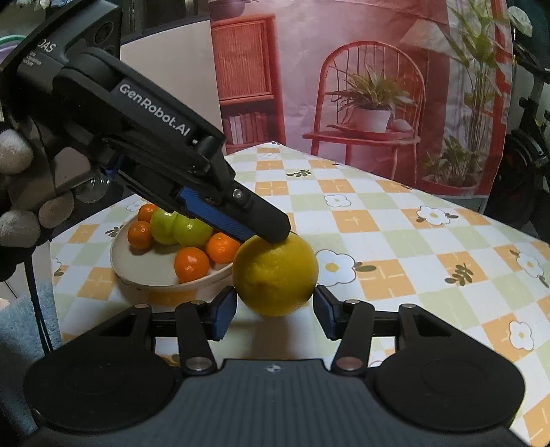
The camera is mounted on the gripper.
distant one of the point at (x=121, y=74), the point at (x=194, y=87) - the point at (x=194, y=87)
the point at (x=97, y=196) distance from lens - 37.7 inches
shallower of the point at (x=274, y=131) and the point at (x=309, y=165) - the point at (x=309, y=165)
